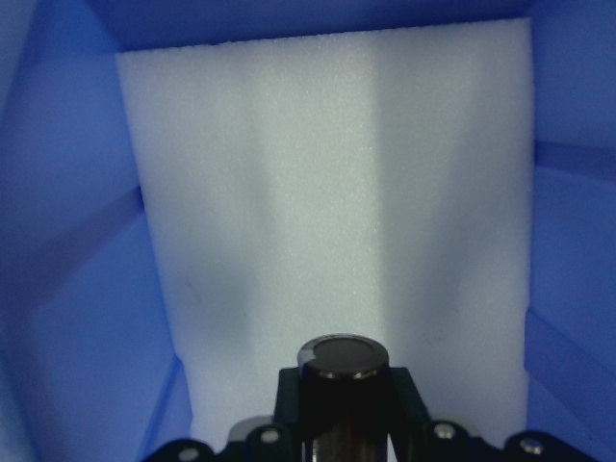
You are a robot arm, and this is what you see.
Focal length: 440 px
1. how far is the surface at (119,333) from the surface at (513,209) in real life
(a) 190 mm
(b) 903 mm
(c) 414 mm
(a) 190 mm
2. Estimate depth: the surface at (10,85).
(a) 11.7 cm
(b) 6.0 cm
(a) 11.7 cm
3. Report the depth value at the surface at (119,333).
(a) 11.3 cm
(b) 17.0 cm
(b) 17.0 cm
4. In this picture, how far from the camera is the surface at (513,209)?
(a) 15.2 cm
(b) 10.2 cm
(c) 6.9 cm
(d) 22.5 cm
(d) 22.5 cm
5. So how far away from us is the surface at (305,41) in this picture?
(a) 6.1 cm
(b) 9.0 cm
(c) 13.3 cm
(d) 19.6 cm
(d) 19.6 cm
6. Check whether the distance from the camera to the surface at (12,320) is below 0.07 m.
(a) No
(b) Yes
(a) No
